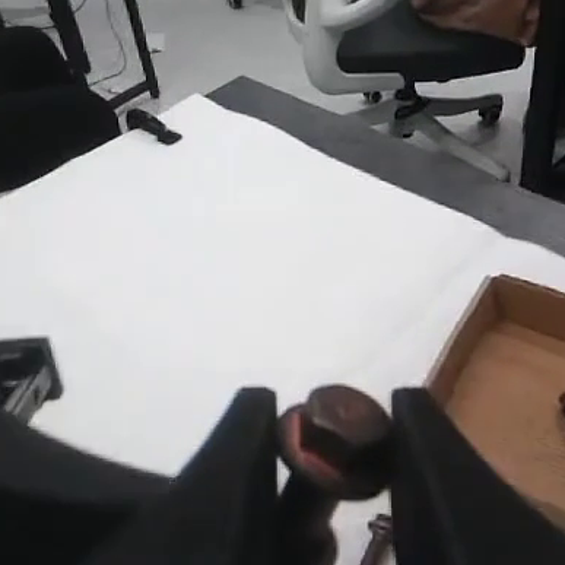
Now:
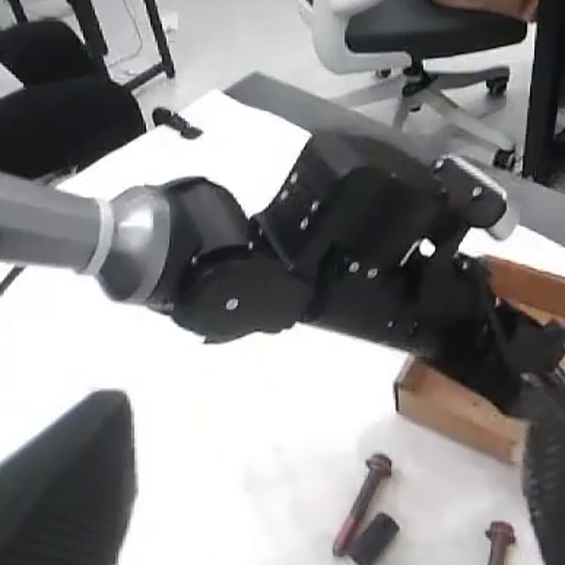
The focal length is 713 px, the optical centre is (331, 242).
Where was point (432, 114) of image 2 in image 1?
[425, 140]
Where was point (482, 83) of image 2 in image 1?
[474, 112]
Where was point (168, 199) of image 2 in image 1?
moved
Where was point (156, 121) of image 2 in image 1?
[131, 125]
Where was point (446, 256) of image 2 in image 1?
moved
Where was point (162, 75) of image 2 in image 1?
[146, 94]
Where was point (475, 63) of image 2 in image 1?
[467, 90]
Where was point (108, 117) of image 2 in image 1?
[83, 128]
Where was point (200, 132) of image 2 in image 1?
[179, 136]
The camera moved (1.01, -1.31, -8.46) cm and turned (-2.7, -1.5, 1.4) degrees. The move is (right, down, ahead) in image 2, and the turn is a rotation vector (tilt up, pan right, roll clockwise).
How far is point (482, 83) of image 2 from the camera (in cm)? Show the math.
In image 1: (474, 112)
Lens distortion: small
Corrected for the turn = (474, 112) rotated by (2.7, 1.5, -1.4) degrees = (491, 72)
Parallax in y = 72 - 83 = -11 px
Pixels from centre = 72 - 242 = -170 px
Depth = (focal length * move down - pixels from centre * move ahead) / parallax = (713 * (-1.31) - (-170) * (-8.46)) / (-11) = (-934.03 - 1438.2) / (-11) = -2372.23 / (-11) = 215.7 cm
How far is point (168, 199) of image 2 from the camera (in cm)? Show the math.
In image 1: it moved, so can't triangulate
Depth by eye: about 34.4 cm
